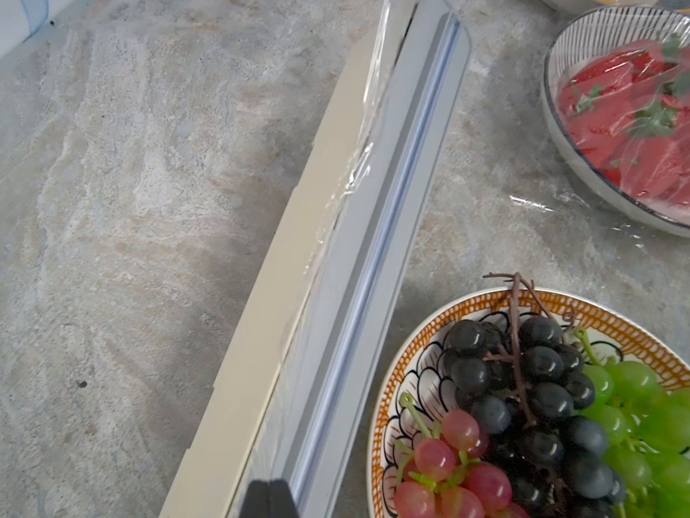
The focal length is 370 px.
(1) Give me the direct distance from the surface at x=176, y=69 to the surface at x=141, y=47. Measure in m.
Solution: 0.04 metres
(2) Quick one: depth of the surface at x=215, y=270 (m)?
Solution: 0.24 metres
(3) Along the viewing direction, how far away is the surface at x=270, y=476 (m)?
Solution: 0.13 metres
(4) Checking: how far is the surface at x=150, y=333 from my camera right now (m)?
Solution: 0.21 metres
(5) Relative to the surface at x=7, y=282, how far back does the surface at x=141, y=47 sit (m)?
Solution: 0.10 metres
(6) From the surface at x=7, y=282, how far is the surface at x=270, y=476 (m)?
Solution: 0.22 metres
